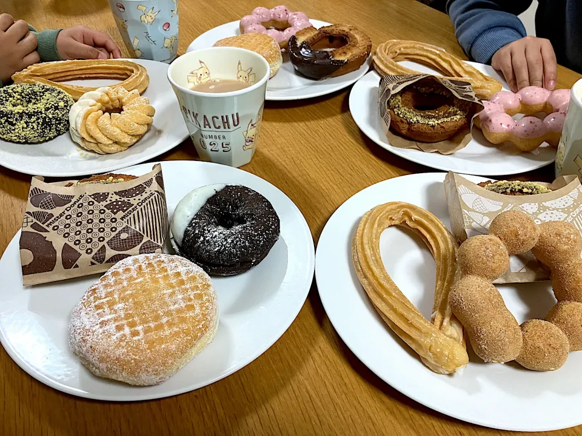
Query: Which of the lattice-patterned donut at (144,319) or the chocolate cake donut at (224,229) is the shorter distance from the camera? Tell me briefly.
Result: the lattice-patterned donut
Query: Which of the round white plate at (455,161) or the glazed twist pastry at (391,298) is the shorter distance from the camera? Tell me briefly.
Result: the glazed twist pastry
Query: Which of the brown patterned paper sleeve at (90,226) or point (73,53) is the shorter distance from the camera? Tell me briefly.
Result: the brown patterned paper sleeve at (90,226)
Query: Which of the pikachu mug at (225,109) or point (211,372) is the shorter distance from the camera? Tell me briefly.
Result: point (211,372)
